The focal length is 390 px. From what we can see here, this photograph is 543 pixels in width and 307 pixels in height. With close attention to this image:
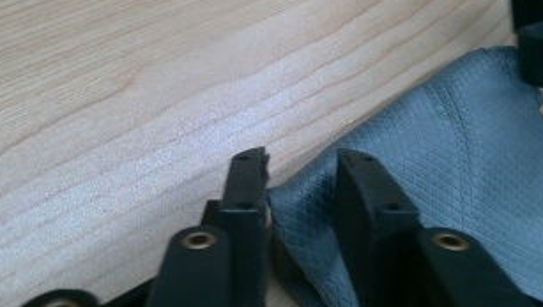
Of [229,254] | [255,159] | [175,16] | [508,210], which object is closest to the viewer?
[229,254]

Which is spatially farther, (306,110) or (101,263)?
(306,110)

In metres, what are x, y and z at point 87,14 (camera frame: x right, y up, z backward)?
(-0.069, 0.052, -0.143)

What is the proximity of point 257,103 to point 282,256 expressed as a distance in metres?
0.06

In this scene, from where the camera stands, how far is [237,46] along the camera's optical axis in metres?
0.15

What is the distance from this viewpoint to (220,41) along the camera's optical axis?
0.15 meters

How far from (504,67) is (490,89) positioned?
0.043 feet

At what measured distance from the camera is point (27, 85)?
0.13m

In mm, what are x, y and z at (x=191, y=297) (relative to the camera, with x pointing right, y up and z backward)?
(-12, -21, -57)

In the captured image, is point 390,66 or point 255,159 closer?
point 255,159

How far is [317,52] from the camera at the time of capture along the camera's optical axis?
0.511 ft

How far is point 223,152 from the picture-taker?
13.0 centimetres

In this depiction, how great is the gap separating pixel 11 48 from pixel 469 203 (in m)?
0.16

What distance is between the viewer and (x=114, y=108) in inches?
5.10

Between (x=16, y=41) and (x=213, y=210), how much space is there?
0.10 meters

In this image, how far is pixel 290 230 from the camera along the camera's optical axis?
0.10 m

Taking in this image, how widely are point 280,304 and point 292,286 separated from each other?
0.01 m

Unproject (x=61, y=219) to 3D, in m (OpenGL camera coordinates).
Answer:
(-0.063, -0.020, -0.112)

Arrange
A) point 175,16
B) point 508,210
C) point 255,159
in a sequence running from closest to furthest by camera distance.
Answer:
point 255,159 → point 508,210 → point 175,16

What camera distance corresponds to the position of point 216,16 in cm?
15.4

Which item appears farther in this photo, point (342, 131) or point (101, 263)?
point (342, 131)

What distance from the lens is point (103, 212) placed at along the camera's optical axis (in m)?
0.12
